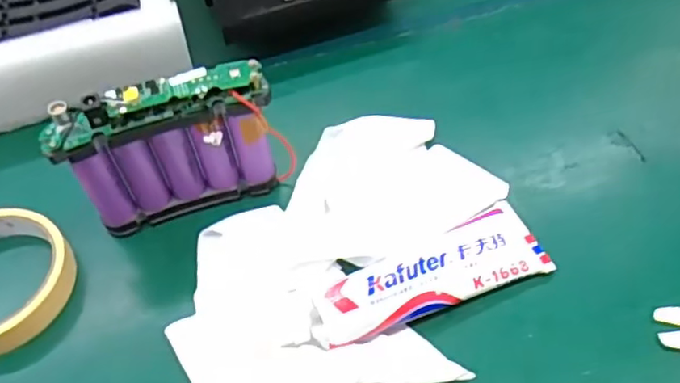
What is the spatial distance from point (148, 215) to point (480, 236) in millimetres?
198

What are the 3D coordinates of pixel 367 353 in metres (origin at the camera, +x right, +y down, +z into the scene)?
(0.014, 0.083, 0.318)

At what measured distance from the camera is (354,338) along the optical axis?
1.027ft

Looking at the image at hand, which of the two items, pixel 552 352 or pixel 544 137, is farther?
pixel 544 137

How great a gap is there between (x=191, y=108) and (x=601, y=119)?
0.883 feet

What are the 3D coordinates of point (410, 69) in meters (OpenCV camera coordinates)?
(0.053, -0.092, 0.470)

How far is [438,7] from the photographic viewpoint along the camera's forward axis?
1.627 ft

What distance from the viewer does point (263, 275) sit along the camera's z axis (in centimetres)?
35.0

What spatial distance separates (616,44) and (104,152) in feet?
1.187

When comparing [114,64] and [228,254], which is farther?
[114,64]

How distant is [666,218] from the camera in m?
0.360

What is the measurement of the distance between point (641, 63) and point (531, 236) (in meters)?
0.180

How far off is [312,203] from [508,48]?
0.667 feet

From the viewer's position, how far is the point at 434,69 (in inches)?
18.38

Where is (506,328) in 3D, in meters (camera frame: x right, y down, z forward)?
(0.088, 0.072, 0.328)

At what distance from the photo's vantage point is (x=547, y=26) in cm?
47.6

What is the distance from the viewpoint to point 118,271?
1.238 feet

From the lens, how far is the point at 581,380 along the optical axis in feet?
1.007

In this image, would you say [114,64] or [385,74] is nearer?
[114,64]

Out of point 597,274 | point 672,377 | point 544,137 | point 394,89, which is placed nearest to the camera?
point 672,377

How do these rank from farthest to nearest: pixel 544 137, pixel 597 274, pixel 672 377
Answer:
1. pixel 544 137
2. pixel 597 274
3. pixel 672 377

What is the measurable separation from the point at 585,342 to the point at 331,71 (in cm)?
26.2

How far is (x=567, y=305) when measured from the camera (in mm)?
333
